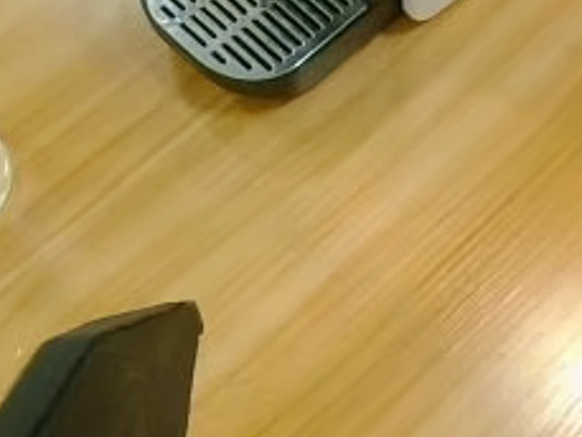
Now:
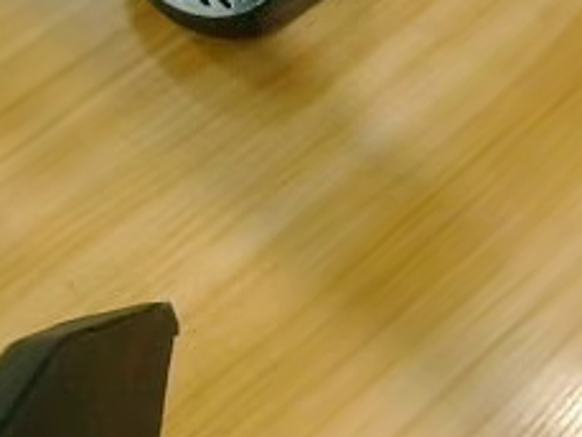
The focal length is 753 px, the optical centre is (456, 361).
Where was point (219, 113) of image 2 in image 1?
[264, 168]
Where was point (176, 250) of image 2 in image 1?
[229, 303]
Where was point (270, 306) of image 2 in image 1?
[320, 352]
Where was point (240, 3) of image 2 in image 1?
[280, 65]
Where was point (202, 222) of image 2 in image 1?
[252, 274]
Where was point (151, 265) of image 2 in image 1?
[206, 319]
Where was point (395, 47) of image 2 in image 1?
[429, 92]
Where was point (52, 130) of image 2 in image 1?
[109, 195]
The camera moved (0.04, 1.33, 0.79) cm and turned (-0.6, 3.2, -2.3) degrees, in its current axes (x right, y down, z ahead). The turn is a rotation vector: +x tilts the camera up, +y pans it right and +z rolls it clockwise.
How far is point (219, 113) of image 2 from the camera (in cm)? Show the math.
In image 1: (264, 168)
Lens distortion: small
With the camera's turn undone = (264, 168) rotated by (0.6, -3.2, 2.3) degrees = (226, 148)
Shift in y = 148 - 113 = 35 px
Pixels from centre = 148 - 361 = -213 px
Depth = (focal length * move down - pixels from centre * move ahead) / shift = (753 * 1.33 - (-213) * 0.79) / 35 = (1001.49 - (-168.27)) / 35 = 1169.76 / 35 = 33.4 cm
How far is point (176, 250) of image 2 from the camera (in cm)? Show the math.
In image 1: (229, 303)
Lens distortion: small
With the camera's turn undone = (229, 303) rotated by (0.6, -3.2, 2.3) degrees = (185, 284)
Shift in y = 284 - 250 = 34 px
Pixels from centre = 284 - 361 = -77 px
Depth = (focal length * move down - pixels from centre * move ahead) / shift = (753 * 1.33 - (-77) * 0.79) / 34 = (1001.49 - (-60.83)) / 34 = 1062.32 / 34 = 31.2 cm
